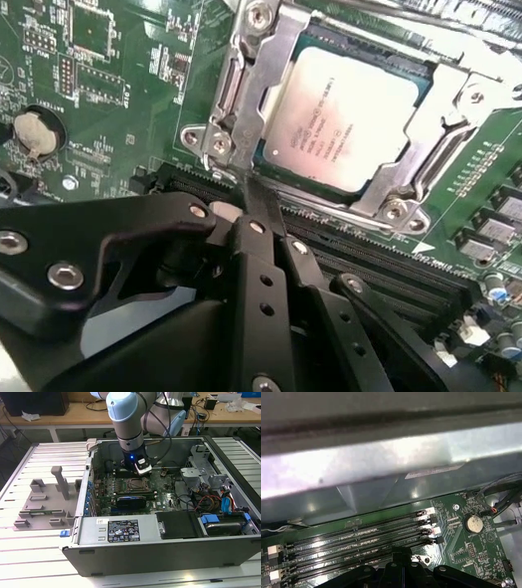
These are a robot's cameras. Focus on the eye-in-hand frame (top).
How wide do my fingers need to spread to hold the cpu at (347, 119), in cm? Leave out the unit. 4.5
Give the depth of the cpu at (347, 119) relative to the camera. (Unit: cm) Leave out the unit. 13.0
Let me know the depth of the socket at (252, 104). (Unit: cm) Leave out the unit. 13.6
